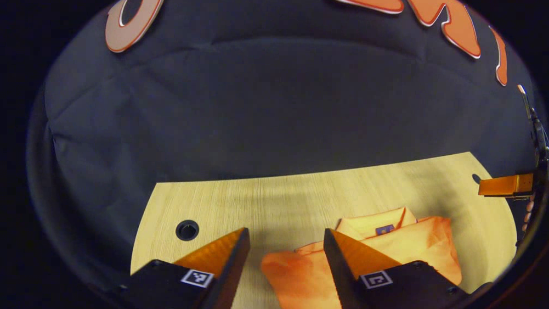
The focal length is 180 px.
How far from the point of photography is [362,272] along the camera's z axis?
0.069 meters

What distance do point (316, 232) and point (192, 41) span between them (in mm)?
410

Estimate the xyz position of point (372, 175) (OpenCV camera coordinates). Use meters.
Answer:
(0.238, 0.058, 0.378)

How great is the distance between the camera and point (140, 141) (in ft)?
1.031

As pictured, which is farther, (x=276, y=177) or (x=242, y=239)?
(x=276, y=177)

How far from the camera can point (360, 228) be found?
263mm

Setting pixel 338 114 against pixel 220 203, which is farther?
pixel 220 203

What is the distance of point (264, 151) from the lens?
34.2 cm

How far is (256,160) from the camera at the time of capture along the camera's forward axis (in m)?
0.362

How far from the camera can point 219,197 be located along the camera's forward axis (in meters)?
0.367

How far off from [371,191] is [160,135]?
0.473m

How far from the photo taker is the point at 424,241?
19.8 cm

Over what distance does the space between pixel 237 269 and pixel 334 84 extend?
0.281 m

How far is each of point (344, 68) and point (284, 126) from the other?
0.483 feet

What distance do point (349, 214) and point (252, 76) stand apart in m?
0.327

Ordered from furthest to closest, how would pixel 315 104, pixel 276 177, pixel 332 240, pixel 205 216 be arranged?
pixel 276 177
pixel 205 216
pixel 315 104
pixel 332 240

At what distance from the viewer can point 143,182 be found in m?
0.402

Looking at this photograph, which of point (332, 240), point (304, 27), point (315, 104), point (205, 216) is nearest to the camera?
point (332, 240)

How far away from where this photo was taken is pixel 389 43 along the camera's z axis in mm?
171

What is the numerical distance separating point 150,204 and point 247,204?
26.8 cm

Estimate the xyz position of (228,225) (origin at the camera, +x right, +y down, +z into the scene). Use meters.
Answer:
(-0.090, 0.154, 0.306)

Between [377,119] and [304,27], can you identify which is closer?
[304,27]

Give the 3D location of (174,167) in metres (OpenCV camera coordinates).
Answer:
(-0.242, 0.034, 0.374)
